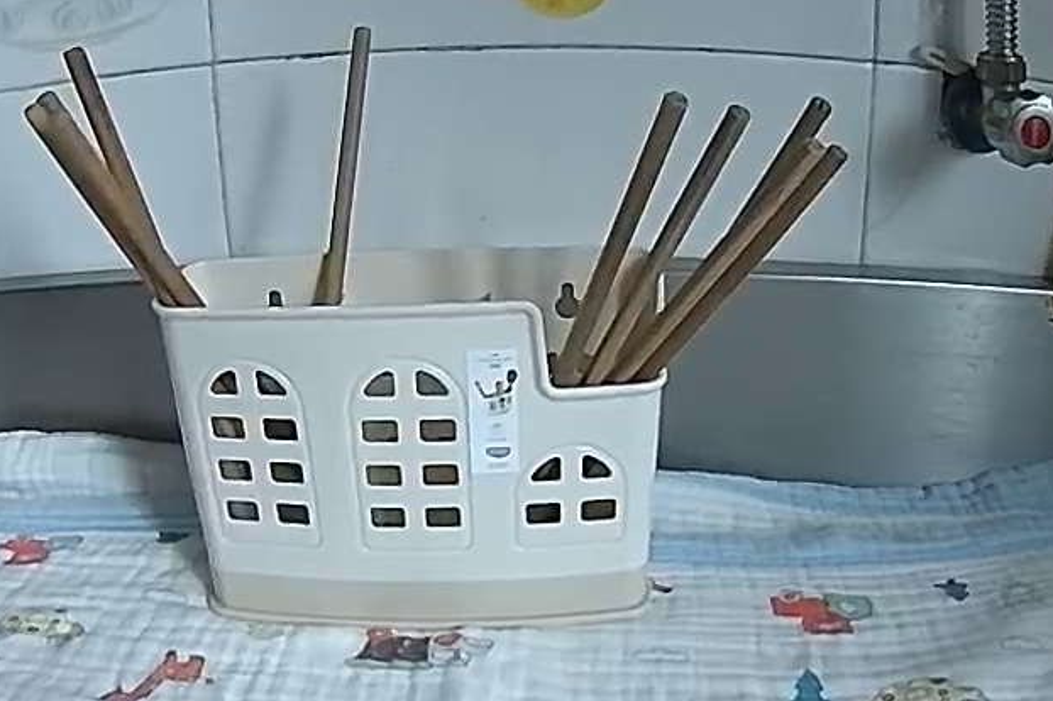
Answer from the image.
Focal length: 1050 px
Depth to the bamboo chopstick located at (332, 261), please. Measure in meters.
0.419m.

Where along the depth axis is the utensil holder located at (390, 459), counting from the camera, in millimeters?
400mm.

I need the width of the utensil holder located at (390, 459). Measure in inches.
7.4in.

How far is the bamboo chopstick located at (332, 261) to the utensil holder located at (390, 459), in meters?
0.089m.

